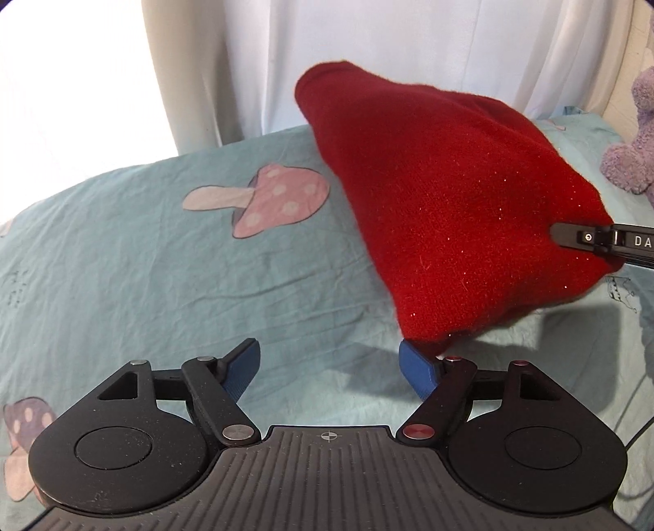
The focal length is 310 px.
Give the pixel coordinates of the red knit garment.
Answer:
[450,204]

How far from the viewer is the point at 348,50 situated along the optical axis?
0.336 m

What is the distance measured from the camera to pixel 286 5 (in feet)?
0.857

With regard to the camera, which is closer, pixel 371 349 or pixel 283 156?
pixel 371 349

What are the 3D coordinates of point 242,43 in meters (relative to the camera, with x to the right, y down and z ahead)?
(-0.107, -0.284, 0.300)

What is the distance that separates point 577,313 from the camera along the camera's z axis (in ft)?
0.672

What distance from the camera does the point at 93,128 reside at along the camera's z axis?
0.313 meters

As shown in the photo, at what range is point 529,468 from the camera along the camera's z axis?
0.133 ft

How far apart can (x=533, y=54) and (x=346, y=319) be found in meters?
0.569

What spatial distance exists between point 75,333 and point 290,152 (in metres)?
0.305

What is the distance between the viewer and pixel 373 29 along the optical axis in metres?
0.313

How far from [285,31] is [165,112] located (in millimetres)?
191

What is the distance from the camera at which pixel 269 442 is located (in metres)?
0.056

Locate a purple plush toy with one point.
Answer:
(628,167)

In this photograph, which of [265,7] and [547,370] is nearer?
[547,370]

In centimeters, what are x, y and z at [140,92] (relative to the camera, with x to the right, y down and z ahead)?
(-25.0, -23.5, 30.4)

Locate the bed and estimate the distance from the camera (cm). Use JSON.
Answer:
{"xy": [164, 278], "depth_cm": 23.8}

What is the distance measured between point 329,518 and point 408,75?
499 millimetres

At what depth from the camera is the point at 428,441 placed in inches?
2.19

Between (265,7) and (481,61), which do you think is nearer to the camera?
(265,7)
